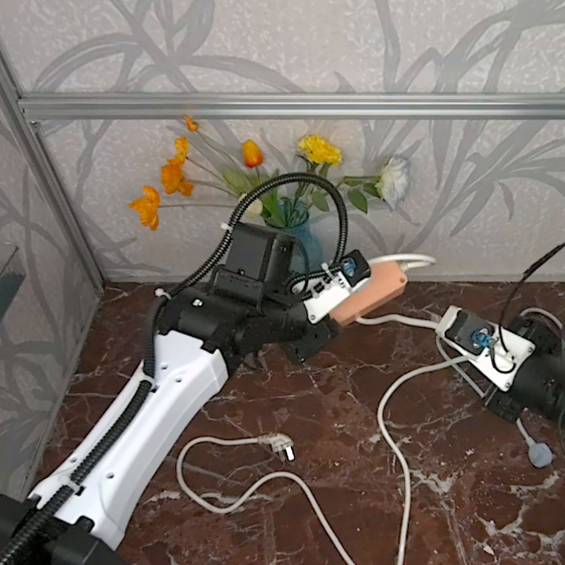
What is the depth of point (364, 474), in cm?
96.4
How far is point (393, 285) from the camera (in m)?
0.780
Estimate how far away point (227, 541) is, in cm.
88.9
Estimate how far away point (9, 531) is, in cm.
42.7
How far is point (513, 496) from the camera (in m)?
0.940
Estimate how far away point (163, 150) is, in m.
1.042
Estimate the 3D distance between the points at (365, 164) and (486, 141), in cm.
21.3
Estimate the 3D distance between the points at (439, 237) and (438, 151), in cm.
19.4
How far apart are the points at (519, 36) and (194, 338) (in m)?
0.699
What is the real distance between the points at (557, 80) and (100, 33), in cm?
70.0
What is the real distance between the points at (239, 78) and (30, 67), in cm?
31.6
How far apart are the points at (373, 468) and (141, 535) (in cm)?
36.5
